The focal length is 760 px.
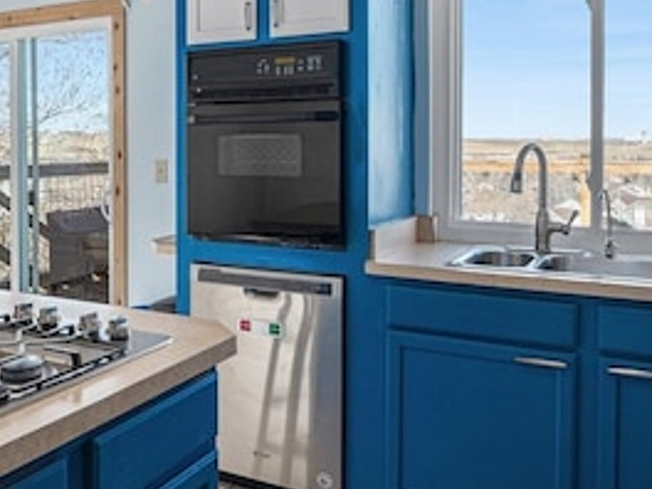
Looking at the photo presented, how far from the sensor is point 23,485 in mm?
1068

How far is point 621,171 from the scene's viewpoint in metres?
3.15

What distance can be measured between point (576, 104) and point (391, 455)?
1515 mm

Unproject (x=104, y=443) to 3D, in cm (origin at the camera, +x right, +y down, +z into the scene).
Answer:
(-36, 32, 123)

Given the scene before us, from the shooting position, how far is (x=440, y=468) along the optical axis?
9.07 ft

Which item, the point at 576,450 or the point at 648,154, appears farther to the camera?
the point at 648,154

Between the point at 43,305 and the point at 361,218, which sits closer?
the point at 43,305

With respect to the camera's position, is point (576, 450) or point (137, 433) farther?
point (576, 450)

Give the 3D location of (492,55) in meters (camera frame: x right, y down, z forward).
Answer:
(0.67, -0.79, 3.27)

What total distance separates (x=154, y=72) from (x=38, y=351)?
254 centimetres

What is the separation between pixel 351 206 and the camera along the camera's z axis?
2.76m

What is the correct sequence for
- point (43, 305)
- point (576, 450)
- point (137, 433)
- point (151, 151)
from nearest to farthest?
point (137, 433), point (43, 305), point (576, 450), point (151, 151)

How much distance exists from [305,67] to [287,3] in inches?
10.0

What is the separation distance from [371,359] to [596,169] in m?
1.16

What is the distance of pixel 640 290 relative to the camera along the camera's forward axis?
244 centimetres

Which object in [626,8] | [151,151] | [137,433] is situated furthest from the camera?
[151,151]

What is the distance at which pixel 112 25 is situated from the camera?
12.3 ft

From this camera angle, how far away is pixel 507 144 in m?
3.27

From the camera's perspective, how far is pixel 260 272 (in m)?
2.91

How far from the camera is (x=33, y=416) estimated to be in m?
1.10

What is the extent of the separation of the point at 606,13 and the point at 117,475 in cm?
262

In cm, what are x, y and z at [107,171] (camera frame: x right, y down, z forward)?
(-119, -39, 397)

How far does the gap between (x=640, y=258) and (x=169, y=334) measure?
2041 mm
